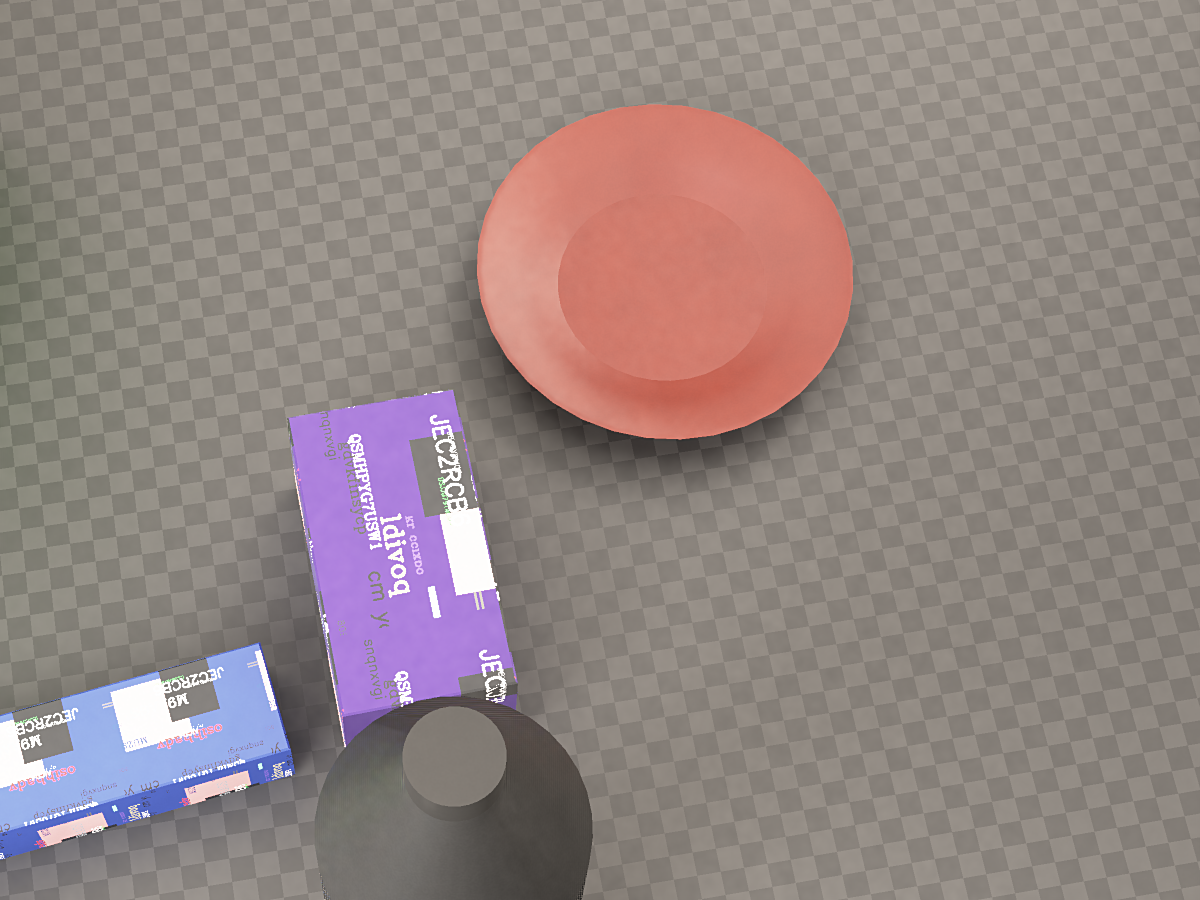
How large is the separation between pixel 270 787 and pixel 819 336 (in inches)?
12.13

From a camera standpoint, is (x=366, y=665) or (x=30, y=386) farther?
(x=30, y=386)

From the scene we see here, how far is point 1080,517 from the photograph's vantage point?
44.00 inches

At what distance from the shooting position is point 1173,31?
4.010ft

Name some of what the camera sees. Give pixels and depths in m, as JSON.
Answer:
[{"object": "box", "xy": [399, 557], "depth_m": 1.016}]

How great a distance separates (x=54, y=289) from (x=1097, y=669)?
485mm

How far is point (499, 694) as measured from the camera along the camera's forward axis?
100.6cm

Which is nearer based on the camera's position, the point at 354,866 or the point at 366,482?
the point at 354,866

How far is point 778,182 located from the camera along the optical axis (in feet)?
3.799

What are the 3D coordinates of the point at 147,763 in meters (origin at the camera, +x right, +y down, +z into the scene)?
(-0.179, 0.124, 1.013)

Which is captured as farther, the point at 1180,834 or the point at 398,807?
the point at 1180,834

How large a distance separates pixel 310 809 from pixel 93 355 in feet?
0.750

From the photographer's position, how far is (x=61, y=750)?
1013mm

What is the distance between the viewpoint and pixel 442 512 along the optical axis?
3.362 feet

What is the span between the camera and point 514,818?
30.10 inches

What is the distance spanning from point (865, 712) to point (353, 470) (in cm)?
23.9

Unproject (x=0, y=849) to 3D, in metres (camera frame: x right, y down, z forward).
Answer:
(-0.239, 0.159, 1.018)

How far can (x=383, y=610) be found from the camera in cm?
100.7
